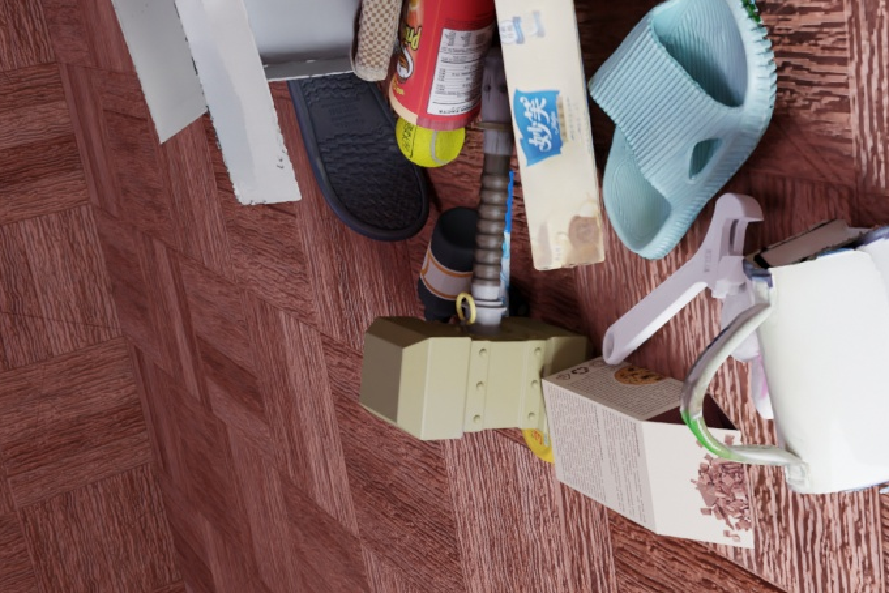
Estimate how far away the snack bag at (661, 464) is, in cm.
95.7
